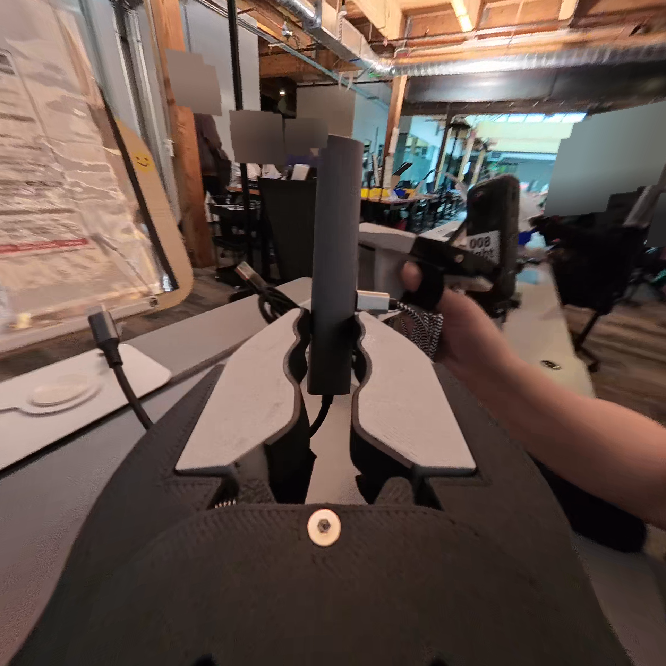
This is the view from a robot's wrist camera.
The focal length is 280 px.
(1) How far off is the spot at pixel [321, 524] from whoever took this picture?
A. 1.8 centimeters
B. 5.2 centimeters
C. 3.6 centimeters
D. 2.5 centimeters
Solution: B.
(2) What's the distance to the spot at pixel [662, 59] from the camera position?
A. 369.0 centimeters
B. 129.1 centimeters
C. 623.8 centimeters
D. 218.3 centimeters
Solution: A.
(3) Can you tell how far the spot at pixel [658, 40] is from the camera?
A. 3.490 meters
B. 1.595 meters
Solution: A.
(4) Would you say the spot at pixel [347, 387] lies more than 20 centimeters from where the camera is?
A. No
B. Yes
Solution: A.
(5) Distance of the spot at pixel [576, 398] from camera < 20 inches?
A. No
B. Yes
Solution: B.
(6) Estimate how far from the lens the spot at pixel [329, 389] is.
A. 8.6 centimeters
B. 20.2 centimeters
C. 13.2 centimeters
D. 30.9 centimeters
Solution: C.
